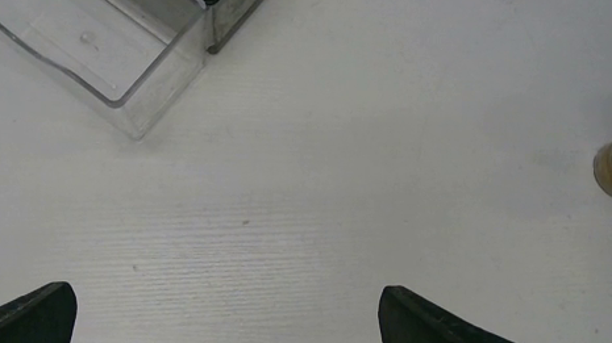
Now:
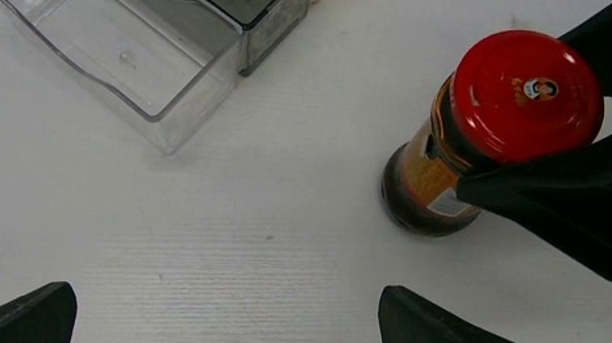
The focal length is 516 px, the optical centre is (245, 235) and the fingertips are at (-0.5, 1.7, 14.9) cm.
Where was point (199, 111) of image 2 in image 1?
[166, 92]
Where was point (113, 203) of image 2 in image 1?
[81, 193]
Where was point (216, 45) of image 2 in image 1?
[180, 21]
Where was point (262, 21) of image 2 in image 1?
out of view
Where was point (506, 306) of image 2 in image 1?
[489, 282]
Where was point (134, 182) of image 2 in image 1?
[102, 170]
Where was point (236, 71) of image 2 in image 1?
[203, 49]
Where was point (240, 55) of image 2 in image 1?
[206, 32]
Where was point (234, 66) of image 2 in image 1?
[201, 43]
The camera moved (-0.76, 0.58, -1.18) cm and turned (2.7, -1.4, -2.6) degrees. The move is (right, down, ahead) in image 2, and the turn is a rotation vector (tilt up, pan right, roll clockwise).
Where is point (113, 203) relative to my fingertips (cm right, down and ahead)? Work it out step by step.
Match in image 1: (81, 193)
Lens distortion: small
Corrected for the turn = (81, 193) rotated by (-2.7, 1.4, 2.6) degrees = (97, 211)
Shift in x = 97 - 113 = -16 px
Pixels from centre = 97 - 245 = -148 px
Depth = (focal length × move right - pixels from centre × move ahead) / shift = (516 × (-0.76) - (-148) × (-1.18)) / (-16) = (-392.16 - 174.64) / (-16) = -566.8 / (-16) = 35.4 cm
Right of the camera = (x - centre x) × depth / focal length = (113 - 245) × 35.4 / 516 = -9.1 cm
Down from the camera = (y - centre y) × depth / focal length = (203 - 235) × 35.4 / 516 = -2.2 cm
From the fingertips = (right, down, depth) - fingertips = (-9.1, -2.2, 35.4) - (-0.5, 1.7, 14.9) = (-8.6, -3.9, 20.5) cm
If I closed now, would that point be between the fingertips? no
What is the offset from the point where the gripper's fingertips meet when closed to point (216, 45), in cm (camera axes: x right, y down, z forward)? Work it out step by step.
Match in image 1: (180, 21)
Lens distortion: small
Corrected for the turn = (180, 21) rotated by (-2.7, 1.4, 2.6) degrees = (203, 47)
Shift in x = 203 - 216 = -13 px
Pixels from centre = 203 - 245 = -42 px
Depth = (focal length × move right - pixels from centre × move ahead) / shift = (516 × (-0.76) - (-42) × (-1.18)) / (-13) = (-392.16 - 49.56) / (-13) = -441.72 / (-13) = 34.0 cm
Right of the camera = (x - centre x) × depth / focal length = (216 - 245) × 34.0 / 516 = -1.9 cm
Down from the camera = (y - centre y) × depth / focal length = (45 - 235) × 34.0 / 516 = -12.5 cm
From the fingertips = (right, down, depth) - fingertips = (-1.9, -12.5, 34.0) - (-0.5, 1.7, 14.9) = (-1.4, -14.2, 19.1) cm
If I closed now, would that point be between the fingertips? no
